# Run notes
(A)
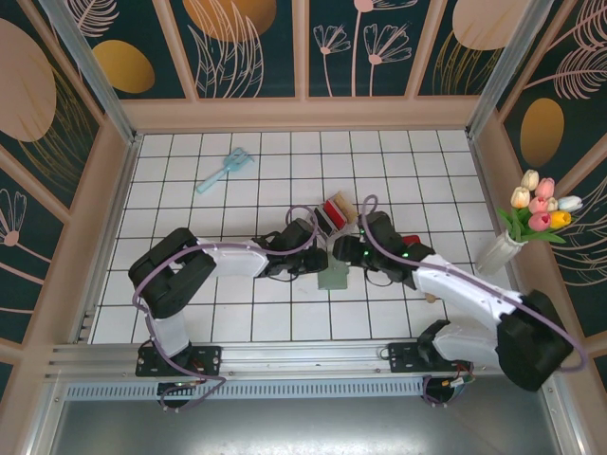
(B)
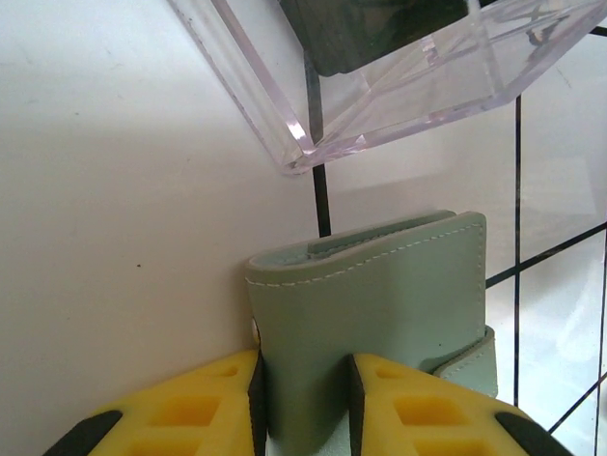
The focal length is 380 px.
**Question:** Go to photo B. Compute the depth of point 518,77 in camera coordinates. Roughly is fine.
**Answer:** 6 cm.

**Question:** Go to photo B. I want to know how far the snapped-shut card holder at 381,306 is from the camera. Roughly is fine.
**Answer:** 9 cm.

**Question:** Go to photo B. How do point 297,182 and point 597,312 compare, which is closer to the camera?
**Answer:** Point 297,182.

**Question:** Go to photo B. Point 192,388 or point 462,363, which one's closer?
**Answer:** Point 192,388.

